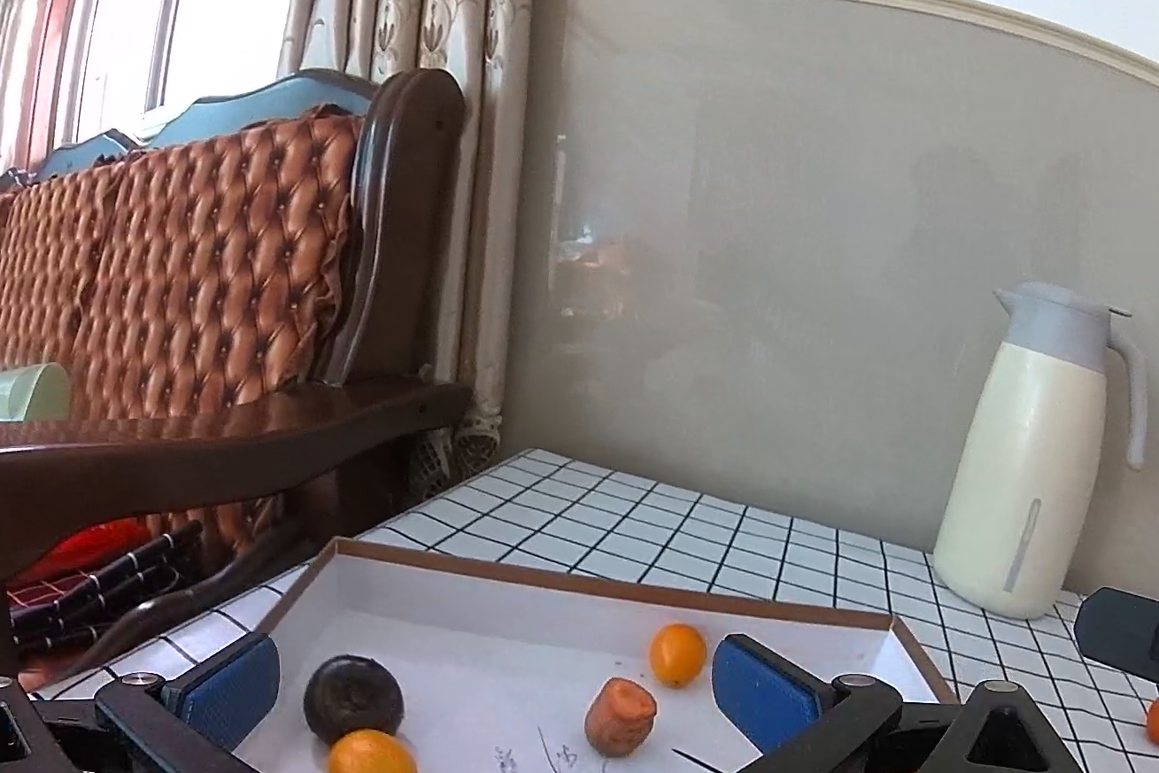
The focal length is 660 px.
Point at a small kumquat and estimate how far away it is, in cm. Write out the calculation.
Position in the image: (678, 654)
Edges: (663, 684), (690, 625)
Size in pixels = √((690 − 663)² + (684 − 625)²) = 65 px
Actual size ≈ 3.3 cm
Depth = focal length × actual size / size in pixels = 660 × 3.3 / 65 = 33.5 cm
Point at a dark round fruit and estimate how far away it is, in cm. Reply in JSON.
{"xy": [353, 699], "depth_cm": 26.0}
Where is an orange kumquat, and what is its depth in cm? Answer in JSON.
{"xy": [373, 772], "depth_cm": 22.3}
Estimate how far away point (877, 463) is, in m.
0.572
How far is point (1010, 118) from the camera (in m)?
0.418
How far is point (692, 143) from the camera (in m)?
0.587
